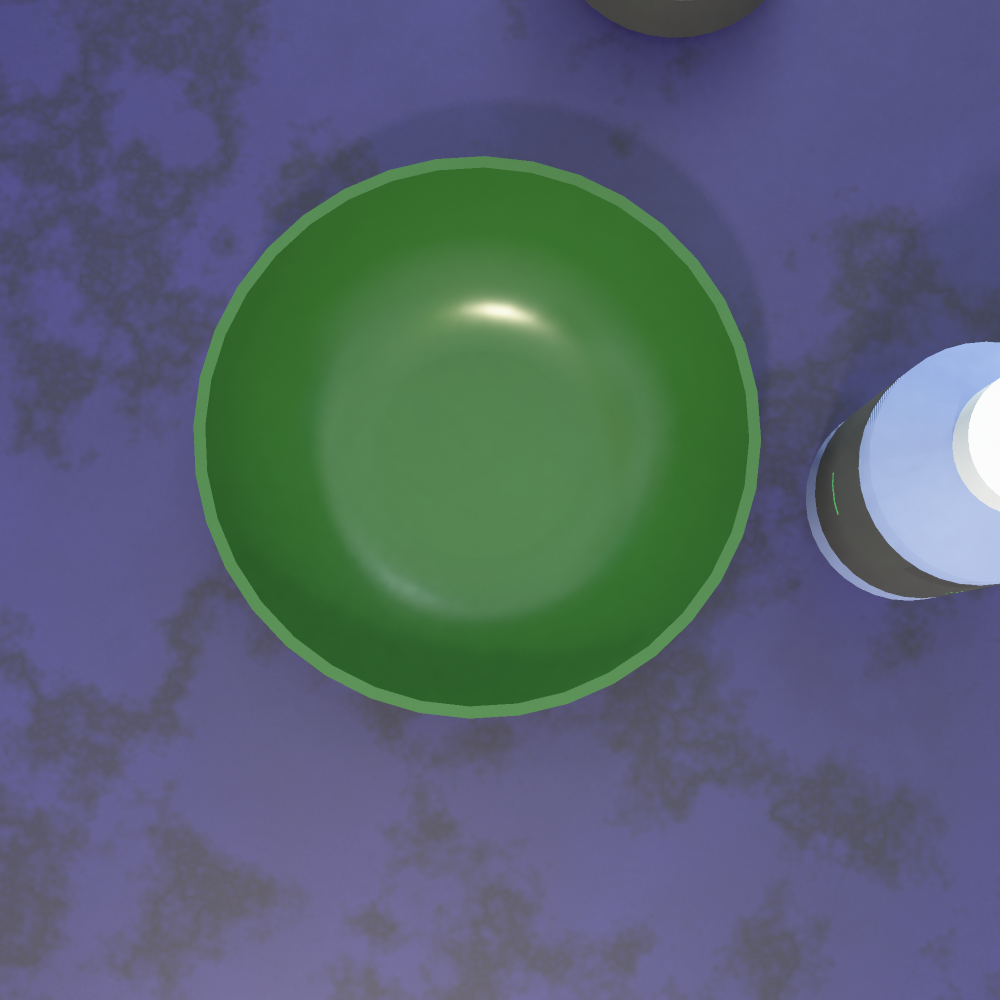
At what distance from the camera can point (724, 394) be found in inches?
18.05

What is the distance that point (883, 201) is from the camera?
49.8 centimetres

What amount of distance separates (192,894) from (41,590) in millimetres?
93

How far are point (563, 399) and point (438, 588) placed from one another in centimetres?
6.3

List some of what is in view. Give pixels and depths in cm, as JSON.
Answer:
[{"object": "bowl", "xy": [477, 437], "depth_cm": 48.7}]

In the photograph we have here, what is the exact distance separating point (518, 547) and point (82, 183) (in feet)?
0.529

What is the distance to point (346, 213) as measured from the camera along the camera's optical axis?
0.458 metres

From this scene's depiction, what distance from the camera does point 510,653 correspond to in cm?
46.6

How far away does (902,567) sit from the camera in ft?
1.391

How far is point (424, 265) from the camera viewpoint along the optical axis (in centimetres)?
48.1

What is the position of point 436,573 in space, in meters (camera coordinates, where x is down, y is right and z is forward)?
(0.020, -0.017, 0.483)

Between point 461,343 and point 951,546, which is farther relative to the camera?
point 461,343

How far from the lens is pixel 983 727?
482 mm

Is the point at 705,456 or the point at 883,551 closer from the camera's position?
the point at 883,551

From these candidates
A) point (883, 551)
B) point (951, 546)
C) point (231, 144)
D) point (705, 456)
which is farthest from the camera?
point (231, 144)

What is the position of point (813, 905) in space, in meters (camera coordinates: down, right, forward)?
(0.110, 0.085, 0.477)

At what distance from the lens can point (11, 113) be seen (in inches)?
19.73

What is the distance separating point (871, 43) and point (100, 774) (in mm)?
298
